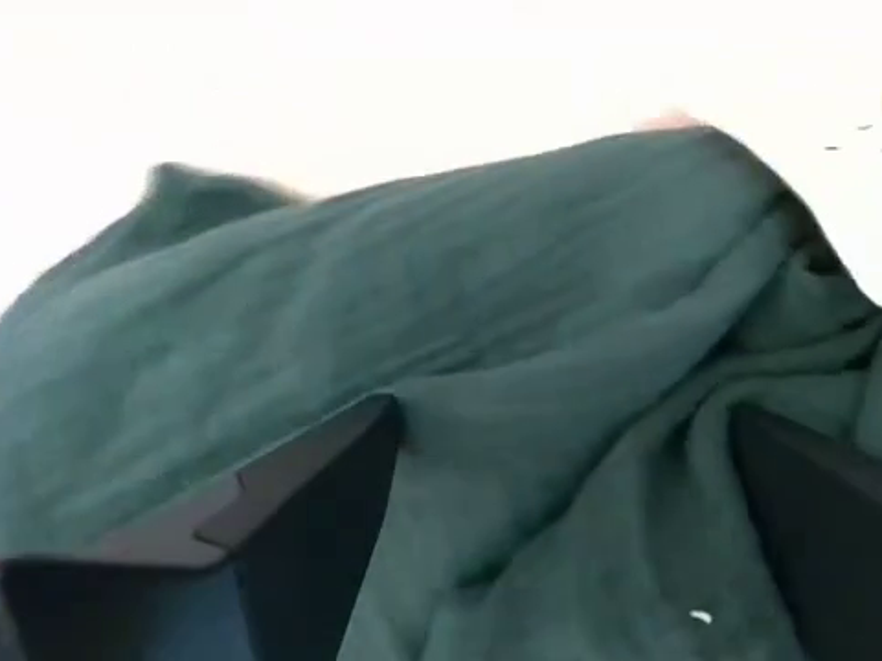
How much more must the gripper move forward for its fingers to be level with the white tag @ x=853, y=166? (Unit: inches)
It's 0.2 inches.
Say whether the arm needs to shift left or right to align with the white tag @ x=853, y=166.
From what I can see, right.
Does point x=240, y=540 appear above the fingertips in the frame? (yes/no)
No.
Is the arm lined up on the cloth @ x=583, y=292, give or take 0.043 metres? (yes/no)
yes
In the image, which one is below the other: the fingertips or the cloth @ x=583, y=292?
The fingertips appear below the cloth @ x=583, y=292 in the image.
